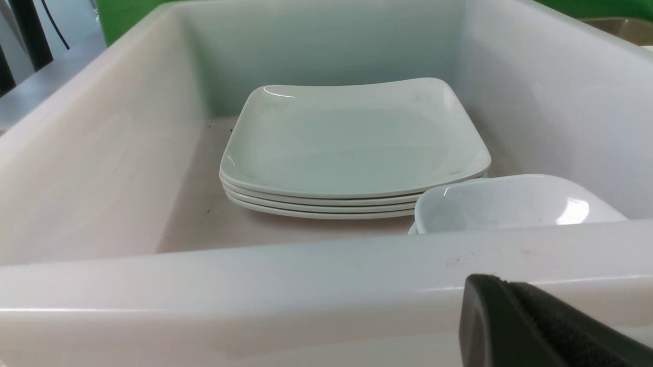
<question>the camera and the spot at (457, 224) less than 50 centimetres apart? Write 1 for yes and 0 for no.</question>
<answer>1</answer>
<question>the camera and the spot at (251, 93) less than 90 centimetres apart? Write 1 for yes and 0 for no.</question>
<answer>1</answer>
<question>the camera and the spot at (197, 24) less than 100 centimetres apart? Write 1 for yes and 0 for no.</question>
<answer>1</answer>
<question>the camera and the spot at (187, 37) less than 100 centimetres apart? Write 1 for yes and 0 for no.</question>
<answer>1</answer>
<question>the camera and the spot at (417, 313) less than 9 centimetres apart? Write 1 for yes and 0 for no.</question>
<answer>0</answer>
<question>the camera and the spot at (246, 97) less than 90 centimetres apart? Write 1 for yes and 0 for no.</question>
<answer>1</answer>
